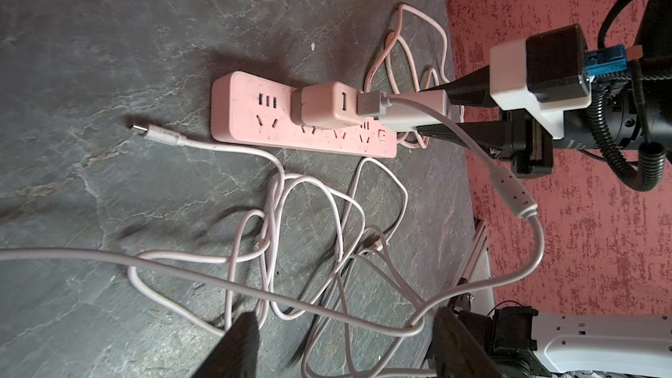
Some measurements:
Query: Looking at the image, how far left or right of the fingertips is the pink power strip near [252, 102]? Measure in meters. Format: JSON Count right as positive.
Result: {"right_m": -0.064}
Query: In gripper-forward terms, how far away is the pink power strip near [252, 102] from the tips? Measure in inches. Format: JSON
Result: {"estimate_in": 5.6}
